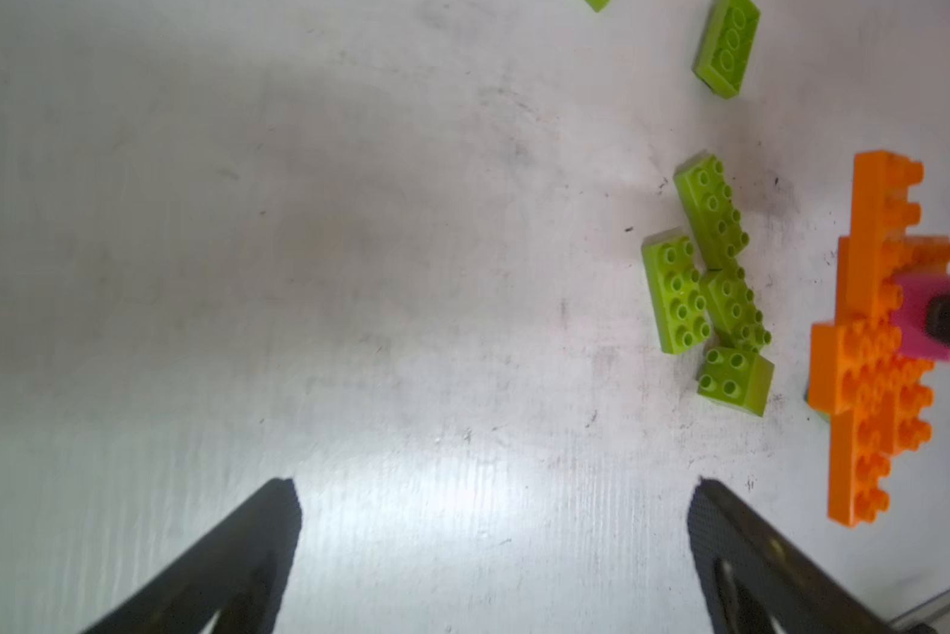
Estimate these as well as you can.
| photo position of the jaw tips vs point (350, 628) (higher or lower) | higher |
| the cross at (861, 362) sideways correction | right by 149 millimetres |
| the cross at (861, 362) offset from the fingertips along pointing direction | 68 millimetres |
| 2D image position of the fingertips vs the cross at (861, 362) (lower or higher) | lower |
